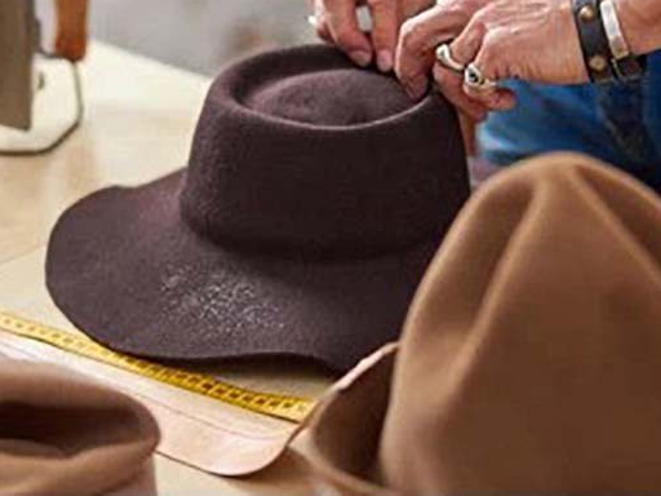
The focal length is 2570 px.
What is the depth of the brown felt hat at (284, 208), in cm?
160.4
